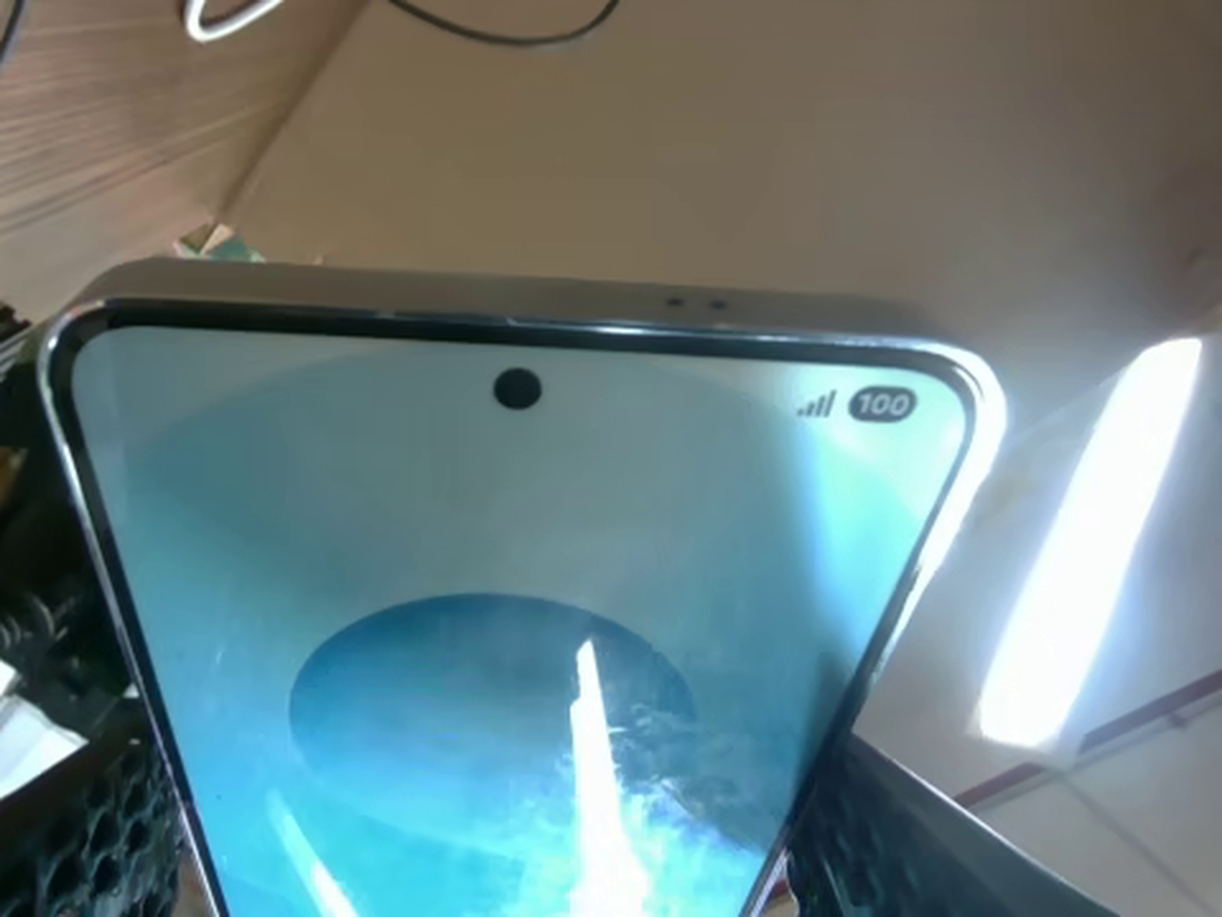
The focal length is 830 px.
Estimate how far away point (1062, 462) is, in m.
2.542
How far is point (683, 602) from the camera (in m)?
0.072
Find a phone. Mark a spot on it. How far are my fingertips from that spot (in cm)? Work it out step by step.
Where the fingertips would meet: pixel (482, 752), depth ≈ 9.5 cm
Phone: pixel (520, 556), depth ≈ 6.9 cm
Forward = object depth - fingertip depth = 6.9 - 9.5 = -2.6 cm
Right of the fingertips ≈ 0.3 cm
Down from the fingertips ≈ -2.6 cm
Total distance = √(forward² + right² + down²) = √((-2.6)² + 0.3² + (-2.6)²) = 3.7 cm
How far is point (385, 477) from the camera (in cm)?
6.5
